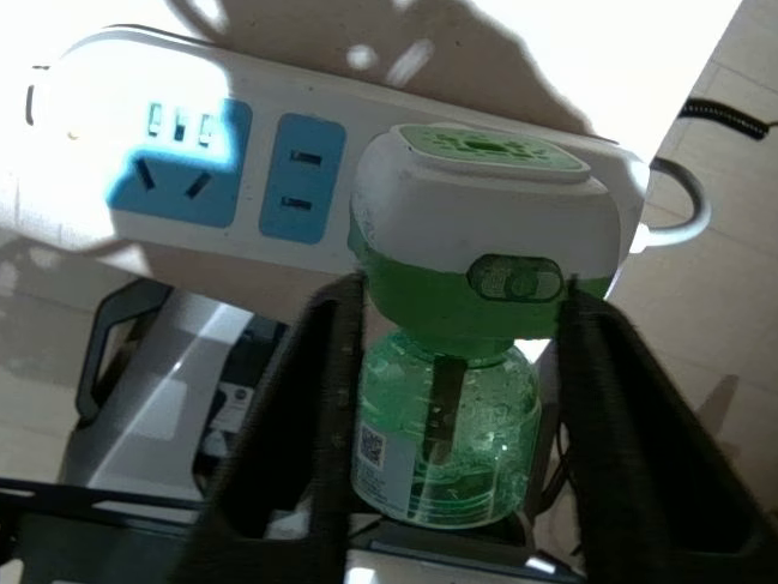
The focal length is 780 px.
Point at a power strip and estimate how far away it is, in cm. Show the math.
Location: (212, 138)
Edge pixels: (306, 269), (352, 80)
Span in the image = sqrt((352 - 306)^2 + (269 - 80)^2) = 195 px
Real span: about 5.4 cm
Depth = focal length * real span / span in the image = 780 * 5.4 / 195 = 21.6 cm
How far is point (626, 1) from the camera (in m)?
0.239
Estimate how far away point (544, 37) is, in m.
0.239
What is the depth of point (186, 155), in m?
0.209
